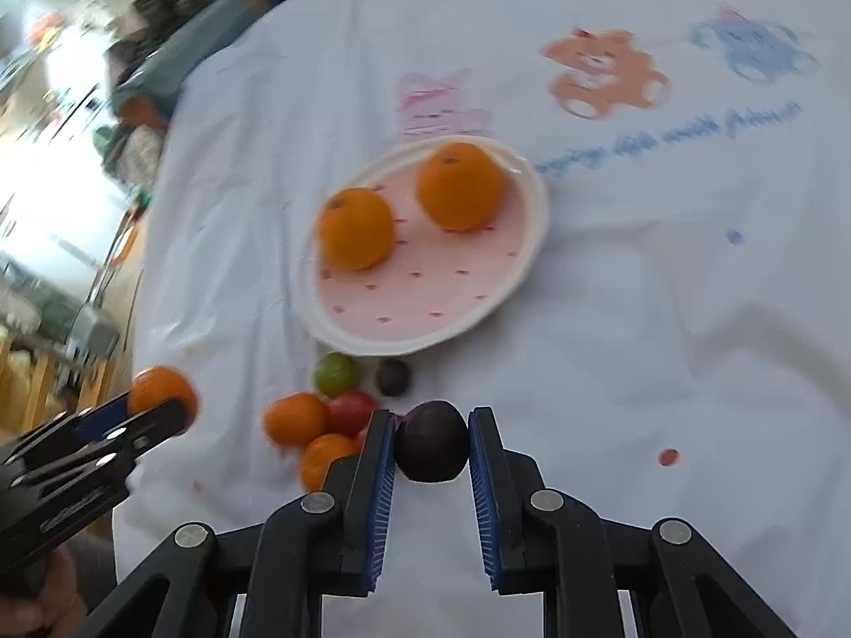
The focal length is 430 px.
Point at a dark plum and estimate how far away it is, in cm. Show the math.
Pixel: (433, 440)
Edge pixels: (430, 401), (434, 482)
Size in pixels = √((434 − 430)² + (482 − 401)²) = 81 px
True size ≈ 2.3 cm
Depth = focal length × true size ÷ size in pixels = 430 × 2.3 ÷ 81 = 12.2 cm
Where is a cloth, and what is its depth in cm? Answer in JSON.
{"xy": [760, 305], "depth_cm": 18.1}
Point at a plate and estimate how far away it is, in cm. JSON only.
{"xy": [426, 281], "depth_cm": 30.3}
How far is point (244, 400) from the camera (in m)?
0.298
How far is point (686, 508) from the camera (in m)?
0.158
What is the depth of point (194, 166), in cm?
46.6
